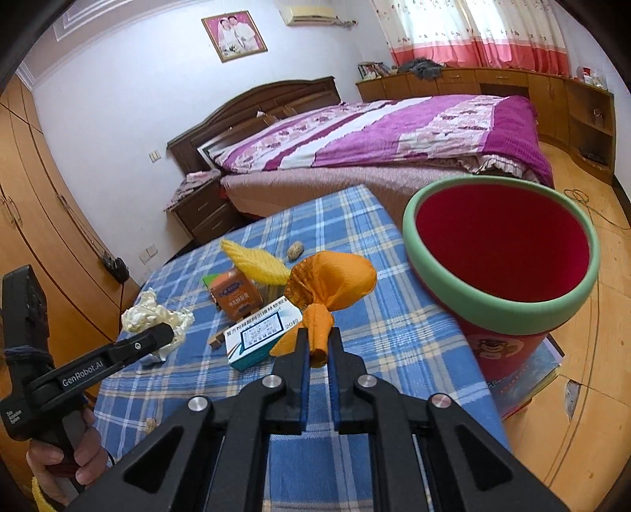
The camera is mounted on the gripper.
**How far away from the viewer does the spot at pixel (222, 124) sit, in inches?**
Around 69.0 in.

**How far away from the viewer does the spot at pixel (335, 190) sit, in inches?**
Around 34.4 in.

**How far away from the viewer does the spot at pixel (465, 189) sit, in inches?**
Around 11.3 in.

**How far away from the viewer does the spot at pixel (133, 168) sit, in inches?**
Around 55.7 in.

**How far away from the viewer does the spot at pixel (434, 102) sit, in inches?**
Around 48.6 in.

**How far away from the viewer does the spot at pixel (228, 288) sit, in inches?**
Around 10.2 in.

